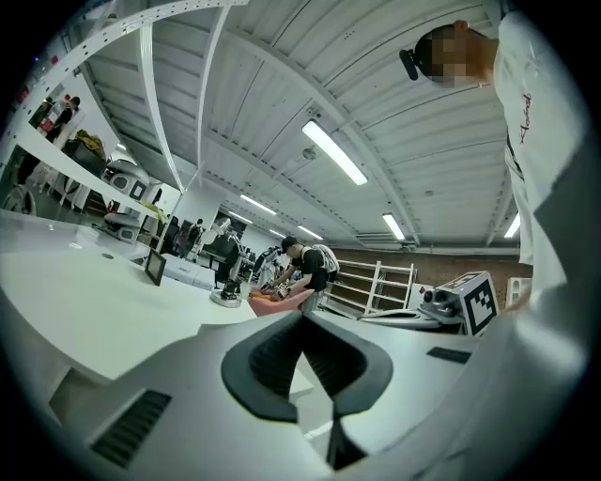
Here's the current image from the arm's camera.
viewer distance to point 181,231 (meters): 3.94
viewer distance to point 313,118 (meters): 1.30
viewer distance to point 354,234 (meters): 4.57
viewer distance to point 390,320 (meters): 0.14
